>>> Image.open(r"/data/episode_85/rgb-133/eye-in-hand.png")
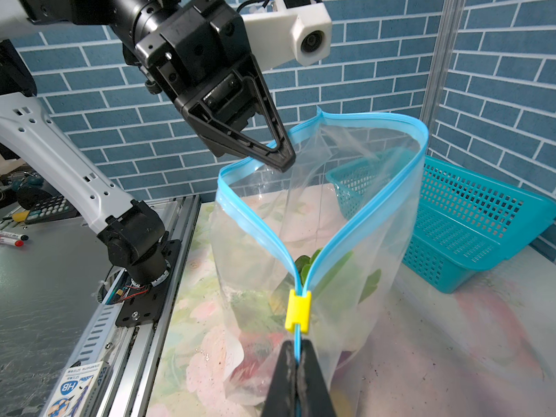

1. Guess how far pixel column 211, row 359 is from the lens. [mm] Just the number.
351
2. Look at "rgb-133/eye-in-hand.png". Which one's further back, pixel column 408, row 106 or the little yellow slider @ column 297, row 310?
pixel column 408, row 106
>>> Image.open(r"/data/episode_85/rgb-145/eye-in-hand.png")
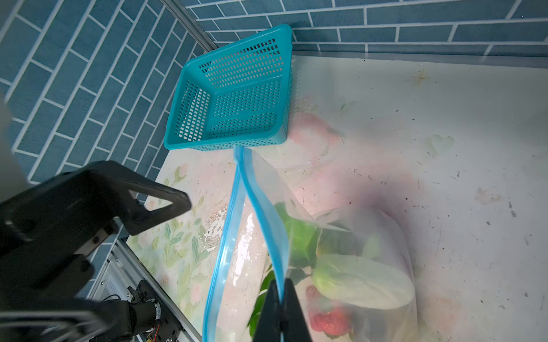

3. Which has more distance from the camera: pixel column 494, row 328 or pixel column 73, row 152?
pixel column 73, row 152
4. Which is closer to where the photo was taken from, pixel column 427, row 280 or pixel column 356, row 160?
pixel column 427, row 280
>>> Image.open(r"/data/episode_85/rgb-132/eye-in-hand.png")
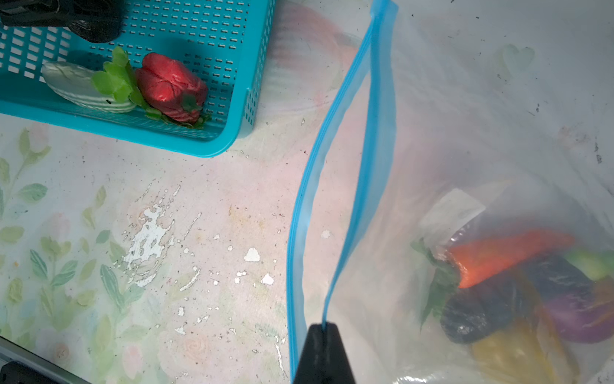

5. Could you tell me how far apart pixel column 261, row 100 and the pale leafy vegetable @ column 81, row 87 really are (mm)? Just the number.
217
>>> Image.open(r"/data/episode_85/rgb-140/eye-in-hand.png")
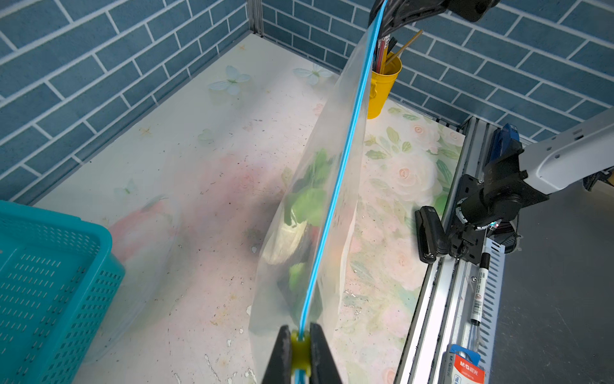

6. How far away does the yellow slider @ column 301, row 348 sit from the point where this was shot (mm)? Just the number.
81
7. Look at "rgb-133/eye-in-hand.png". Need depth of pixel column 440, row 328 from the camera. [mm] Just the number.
338
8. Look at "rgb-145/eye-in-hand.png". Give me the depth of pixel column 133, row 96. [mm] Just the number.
589
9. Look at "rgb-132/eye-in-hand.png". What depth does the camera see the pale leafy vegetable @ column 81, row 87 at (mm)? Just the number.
324
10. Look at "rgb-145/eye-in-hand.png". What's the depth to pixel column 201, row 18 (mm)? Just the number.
620
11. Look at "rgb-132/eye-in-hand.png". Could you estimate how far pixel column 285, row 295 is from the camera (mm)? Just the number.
323
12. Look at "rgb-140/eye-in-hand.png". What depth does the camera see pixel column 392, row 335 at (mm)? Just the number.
368
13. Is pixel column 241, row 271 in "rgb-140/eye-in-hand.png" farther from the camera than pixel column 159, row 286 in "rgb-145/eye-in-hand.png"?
No
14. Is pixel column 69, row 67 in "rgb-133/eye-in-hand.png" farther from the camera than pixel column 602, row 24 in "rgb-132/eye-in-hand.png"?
Yes
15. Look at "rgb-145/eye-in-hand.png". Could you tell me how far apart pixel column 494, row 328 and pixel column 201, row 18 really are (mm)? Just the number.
939
